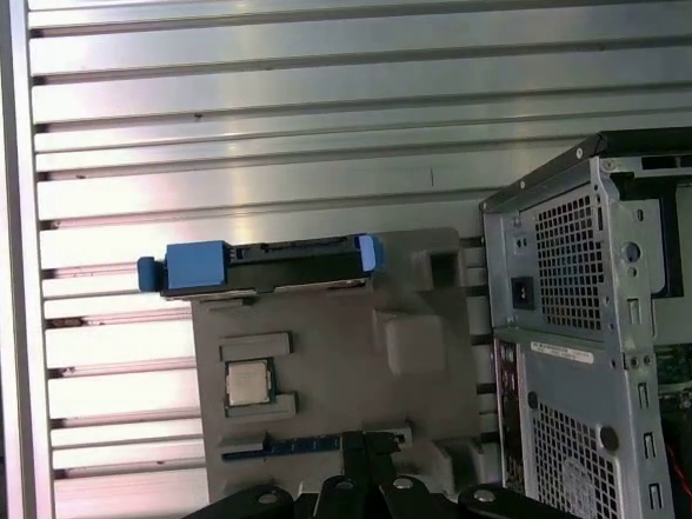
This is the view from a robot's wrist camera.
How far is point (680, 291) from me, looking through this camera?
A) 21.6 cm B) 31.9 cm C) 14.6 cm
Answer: A)
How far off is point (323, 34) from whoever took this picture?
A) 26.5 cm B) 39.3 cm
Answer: B)
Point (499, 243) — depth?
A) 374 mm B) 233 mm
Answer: A)
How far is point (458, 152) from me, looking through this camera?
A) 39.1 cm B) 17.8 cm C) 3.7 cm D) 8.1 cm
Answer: A)
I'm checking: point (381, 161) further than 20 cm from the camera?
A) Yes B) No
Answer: A)
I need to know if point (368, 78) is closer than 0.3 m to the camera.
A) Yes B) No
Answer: B)
